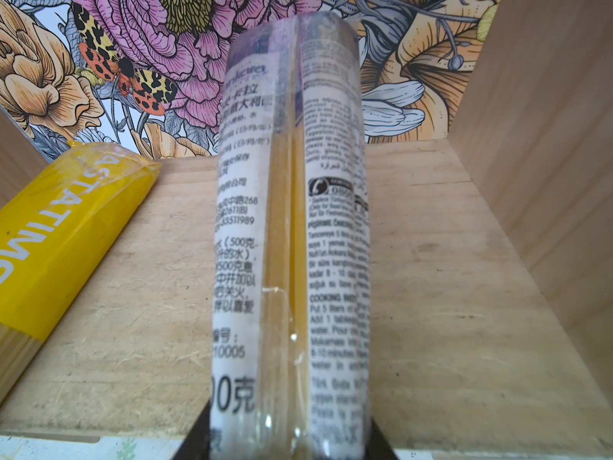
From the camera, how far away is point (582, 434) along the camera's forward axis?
0.11 metres

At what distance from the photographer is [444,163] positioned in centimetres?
21.3

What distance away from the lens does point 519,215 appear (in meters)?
0.16

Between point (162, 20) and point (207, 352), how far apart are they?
1.346 feet

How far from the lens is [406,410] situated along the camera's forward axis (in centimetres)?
11.1

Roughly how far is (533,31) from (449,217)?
9.5 centimetres

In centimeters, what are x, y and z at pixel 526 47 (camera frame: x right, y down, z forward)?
(11.5, -9.0, 15.3)

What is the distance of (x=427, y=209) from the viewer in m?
0.18

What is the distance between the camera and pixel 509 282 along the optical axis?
14.7 centimetres

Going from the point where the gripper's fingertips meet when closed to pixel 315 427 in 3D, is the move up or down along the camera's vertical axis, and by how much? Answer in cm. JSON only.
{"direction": "up", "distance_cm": 1.7}

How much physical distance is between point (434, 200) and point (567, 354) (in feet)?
0.33

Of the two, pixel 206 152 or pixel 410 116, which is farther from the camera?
pixel 206 152

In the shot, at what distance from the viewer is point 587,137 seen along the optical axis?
121 millimetres

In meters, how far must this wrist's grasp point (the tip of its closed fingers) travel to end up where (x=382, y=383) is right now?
0.05

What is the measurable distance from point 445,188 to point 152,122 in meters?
0.48

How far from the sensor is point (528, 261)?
150 mm

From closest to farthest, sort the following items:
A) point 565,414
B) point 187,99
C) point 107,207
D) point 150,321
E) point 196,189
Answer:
point 565,414
point 150,321
point 107,207
point 196,189
point 187,99

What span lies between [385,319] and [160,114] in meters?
0.48

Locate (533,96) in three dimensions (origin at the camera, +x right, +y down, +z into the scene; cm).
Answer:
(11.6, -6.4, 14.8)

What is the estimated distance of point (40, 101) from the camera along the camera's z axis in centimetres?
46.0

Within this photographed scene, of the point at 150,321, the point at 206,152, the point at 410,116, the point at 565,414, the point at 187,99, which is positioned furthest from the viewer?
the point at 206,152

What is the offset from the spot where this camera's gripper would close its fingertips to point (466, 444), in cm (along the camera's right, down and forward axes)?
(7.3, 2.4, 1.3)

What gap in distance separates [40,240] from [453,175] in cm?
27.6

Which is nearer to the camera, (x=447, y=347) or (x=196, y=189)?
(x=447, y=347)

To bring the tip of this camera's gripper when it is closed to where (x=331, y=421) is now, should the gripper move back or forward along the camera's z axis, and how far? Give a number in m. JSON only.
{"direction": "back", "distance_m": 0.040}

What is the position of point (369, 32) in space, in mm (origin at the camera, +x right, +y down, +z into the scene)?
(72, -216, 320)

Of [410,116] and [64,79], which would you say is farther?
[64,79]
